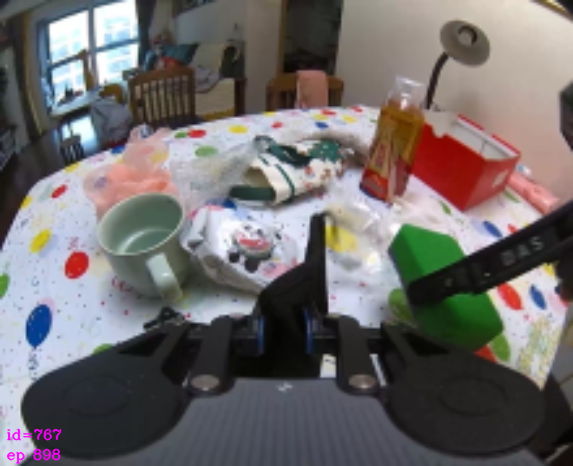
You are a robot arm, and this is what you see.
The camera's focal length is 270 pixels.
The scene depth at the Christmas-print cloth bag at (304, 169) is 35.2 cm.
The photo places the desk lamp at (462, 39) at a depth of 41.8 cm.
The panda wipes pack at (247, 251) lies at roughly 24.5 cm from the camera.
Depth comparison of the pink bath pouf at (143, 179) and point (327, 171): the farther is point (327, 171).
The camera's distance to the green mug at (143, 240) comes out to 24.9 cm.
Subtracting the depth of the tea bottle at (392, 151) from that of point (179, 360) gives -25.3 cm.
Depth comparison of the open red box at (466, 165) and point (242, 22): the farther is point (242, 22).
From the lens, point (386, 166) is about 34.5 cm away.
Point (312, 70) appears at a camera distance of 105.3 cm.
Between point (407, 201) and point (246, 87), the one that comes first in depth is point (407, 201).
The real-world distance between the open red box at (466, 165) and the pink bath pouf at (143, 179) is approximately 45.2 cm.
